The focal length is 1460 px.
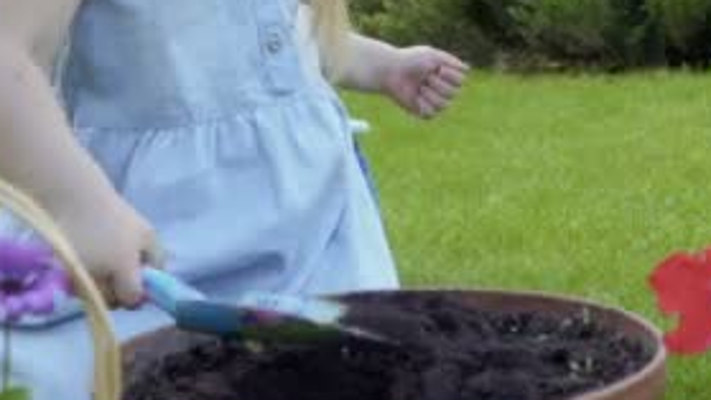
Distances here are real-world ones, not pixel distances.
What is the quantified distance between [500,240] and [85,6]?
1812 millimetres

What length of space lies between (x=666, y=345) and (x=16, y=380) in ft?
3.29

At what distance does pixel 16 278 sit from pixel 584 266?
2213mm

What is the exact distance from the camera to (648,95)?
5884mm

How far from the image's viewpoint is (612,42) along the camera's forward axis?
692 cm

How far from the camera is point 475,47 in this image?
7805 millimetres

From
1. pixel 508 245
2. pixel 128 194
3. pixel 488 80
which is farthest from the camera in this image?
pixel 488 80

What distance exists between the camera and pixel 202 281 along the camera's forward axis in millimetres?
2105

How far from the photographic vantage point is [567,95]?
242 inches

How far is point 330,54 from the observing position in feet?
7.77

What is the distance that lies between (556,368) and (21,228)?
0.83 meters

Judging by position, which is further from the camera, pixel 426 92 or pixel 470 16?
pixel 470 16

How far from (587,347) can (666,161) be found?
2.91 meters

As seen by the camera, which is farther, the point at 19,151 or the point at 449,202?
the point at 449,202

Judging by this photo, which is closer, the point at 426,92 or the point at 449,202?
the point at 426,92

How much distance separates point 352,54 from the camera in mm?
2364

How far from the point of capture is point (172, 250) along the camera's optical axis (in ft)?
6.78

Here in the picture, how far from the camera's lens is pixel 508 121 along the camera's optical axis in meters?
5.62

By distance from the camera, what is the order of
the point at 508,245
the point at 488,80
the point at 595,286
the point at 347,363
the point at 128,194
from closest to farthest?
the point at 347,363 → the point at 128,194 → the point at 595,286 → the point at 508,245 → the point at 488,80

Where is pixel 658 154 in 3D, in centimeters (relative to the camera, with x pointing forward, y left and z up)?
(468, -98, 15)

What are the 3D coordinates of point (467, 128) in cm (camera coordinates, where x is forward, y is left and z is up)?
(554, -43, 27)

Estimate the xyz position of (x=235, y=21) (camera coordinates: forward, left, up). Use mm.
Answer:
(2131, 173, 259)

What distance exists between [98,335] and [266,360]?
59 cm
